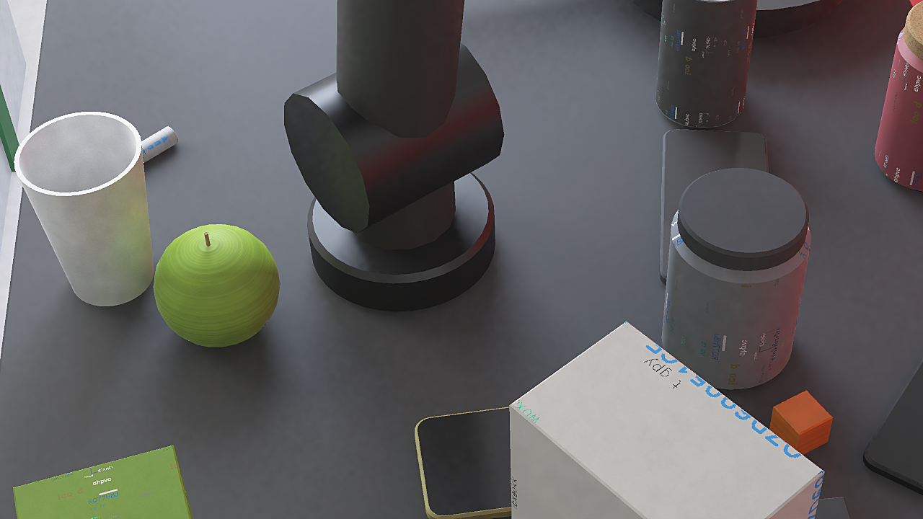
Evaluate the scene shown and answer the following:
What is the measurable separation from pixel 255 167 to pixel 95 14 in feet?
0.800

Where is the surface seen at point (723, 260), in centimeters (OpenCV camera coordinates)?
(15.1, 0.1, 89.3)

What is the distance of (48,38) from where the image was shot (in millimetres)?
1251

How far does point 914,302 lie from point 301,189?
0.430m

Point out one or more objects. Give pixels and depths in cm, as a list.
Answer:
- block (801, 422): 92.1 cm

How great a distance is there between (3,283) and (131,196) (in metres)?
1.431

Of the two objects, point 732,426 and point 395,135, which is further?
point 395,135

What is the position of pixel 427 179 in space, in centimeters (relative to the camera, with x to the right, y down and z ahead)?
(-2.1, -5.0, 96.7)

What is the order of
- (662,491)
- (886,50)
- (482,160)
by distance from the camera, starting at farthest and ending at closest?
(886,50), (482,160), (662,491)

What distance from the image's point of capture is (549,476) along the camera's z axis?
58.4cm

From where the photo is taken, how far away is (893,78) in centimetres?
105.4

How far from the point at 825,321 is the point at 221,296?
1.276ft

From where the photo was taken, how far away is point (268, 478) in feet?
3.075

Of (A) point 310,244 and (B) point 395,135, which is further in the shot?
(A) point 310,244

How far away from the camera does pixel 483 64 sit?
1.209 metres

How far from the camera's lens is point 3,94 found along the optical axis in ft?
8.087

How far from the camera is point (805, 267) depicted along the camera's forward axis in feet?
3.017

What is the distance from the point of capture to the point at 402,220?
1002 mm
